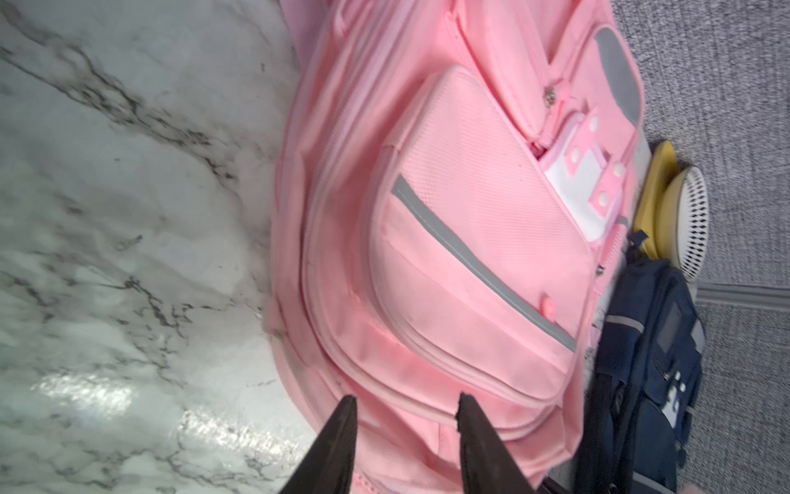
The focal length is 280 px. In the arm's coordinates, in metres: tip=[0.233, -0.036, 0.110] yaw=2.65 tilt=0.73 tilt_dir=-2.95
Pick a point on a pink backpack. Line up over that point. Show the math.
Pink backpack: pixel (454, 180)
Going straight down, the gripper lands at: (348, 360)
Error right in the picture: about 0.050 m
Error up in the picture: about 0.081 m
Picture right, in the arm's axes = (cos(yaw), sin(yaw)) = (cos(2.65), sin(2.65)) = (-0.882, 0.472)
Picture up, in the arm's axes = (-sin(yaw), cos(yaw)) = (-0.472, -0.882)
Move = error right * picture right + error up * picture up = 0.050 * (-0.882, 0.472) + 0.081 * (-0.472, -0.882) = (-0.082, -0.048) m
Goal = tip + move = (0.233, -0.036) + (-0.082, -0.048) = (0.151, -0.084) m
Length of the move = sqrt((-0.082)^2 + (-0.048)^2) = 0.095 m
Already lined up (within 0.02 m)? 0.095 >= 0.02, so no
